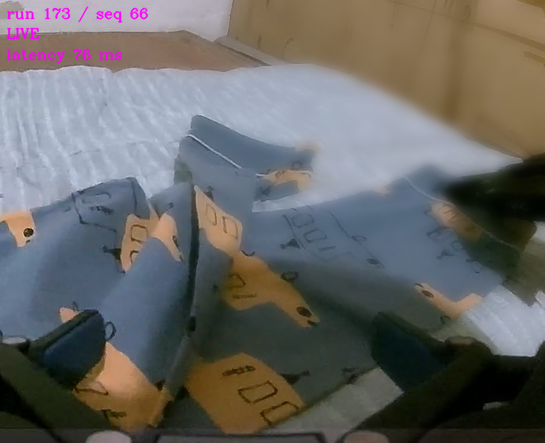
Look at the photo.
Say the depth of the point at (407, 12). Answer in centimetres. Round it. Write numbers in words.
Eighty-five centimetres
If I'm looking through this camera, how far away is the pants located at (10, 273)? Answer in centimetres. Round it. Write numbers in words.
Twenty centimetres
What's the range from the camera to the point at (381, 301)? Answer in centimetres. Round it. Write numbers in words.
Twenty-four centimetres
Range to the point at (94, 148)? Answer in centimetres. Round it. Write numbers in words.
Thirty-seven centimetres
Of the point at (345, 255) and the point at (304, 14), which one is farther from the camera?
The point at (304, 14)
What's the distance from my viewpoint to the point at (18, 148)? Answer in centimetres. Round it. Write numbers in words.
Thirty-five centimetres
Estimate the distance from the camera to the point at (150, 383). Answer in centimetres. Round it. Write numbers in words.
Sixteen centimetres
